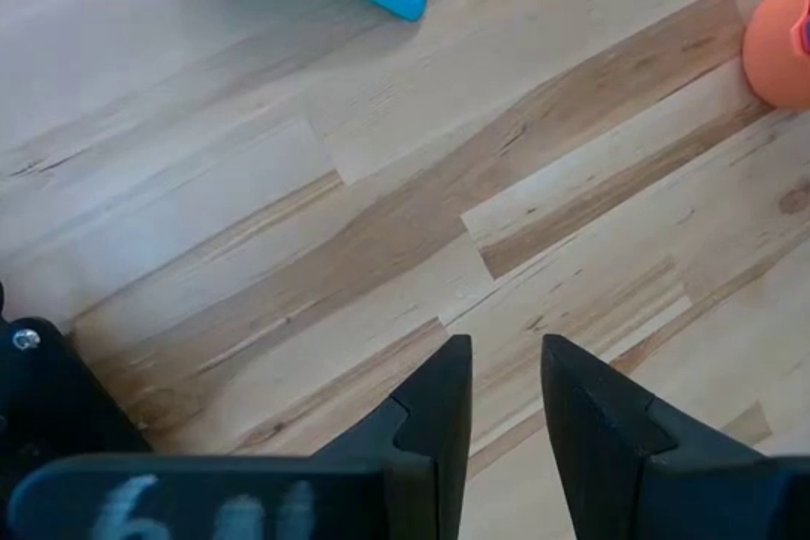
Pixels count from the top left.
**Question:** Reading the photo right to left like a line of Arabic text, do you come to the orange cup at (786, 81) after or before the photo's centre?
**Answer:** before

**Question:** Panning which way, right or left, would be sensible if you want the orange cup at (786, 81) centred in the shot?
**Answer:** right

